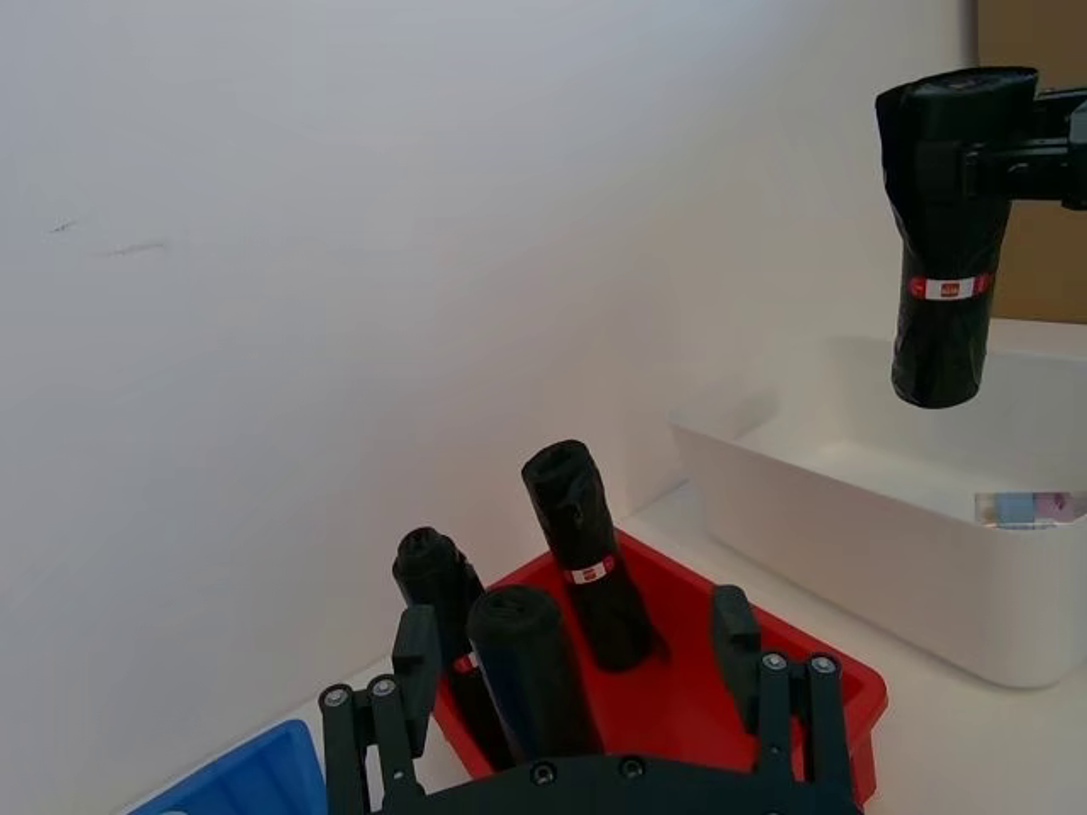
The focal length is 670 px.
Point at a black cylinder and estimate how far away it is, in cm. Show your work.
Position in the image: (530, 671)
Opposite edges: (488, 689), (575, 661)
Apparent size = √((575 - 488)² + (689 - 661)²) = 91 px
Actual size ≈ 3.8 cm
Distance from the camera = focal length · actual size / apparent size = 670 · 3.8 / 91 = 28.0 cm
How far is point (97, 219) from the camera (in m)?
0.401
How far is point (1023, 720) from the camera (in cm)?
34.4
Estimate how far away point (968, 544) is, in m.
0.327
